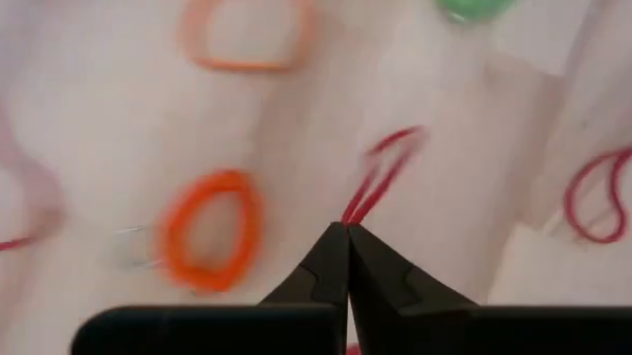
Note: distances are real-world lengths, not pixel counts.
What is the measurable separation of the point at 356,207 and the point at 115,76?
5.18 inches

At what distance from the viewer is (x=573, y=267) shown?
0.168 meters

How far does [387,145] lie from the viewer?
6.56 inches

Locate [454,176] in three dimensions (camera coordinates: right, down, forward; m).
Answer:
(0.068, 0.000, 0.168)

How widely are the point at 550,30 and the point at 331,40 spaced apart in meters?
0.114

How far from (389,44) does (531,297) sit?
0.145 metres

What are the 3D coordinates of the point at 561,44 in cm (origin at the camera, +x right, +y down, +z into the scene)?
(12.6, -6.9, 17.4)

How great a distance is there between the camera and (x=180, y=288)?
0.158 m

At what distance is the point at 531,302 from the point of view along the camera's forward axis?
167 millimetres

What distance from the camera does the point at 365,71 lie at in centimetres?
16.8

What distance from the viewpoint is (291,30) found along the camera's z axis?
0.549ft

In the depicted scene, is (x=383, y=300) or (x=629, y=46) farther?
(x=629, y=46)

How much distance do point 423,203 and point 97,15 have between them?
0.182 meters

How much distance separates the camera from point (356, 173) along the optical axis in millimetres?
165

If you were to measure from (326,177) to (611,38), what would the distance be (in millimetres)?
166

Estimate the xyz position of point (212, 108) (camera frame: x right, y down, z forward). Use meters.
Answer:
(-0.050, -0.033, 0.163)

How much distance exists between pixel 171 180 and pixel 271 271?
0.064 m

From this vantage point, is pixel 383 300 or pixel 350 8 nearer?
pixel 383 300

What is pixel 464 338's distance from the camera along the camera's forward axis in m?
0.036

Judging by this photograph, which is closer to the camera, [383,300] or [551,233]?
[383,300]

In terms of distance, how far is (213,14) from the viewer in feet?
0.544
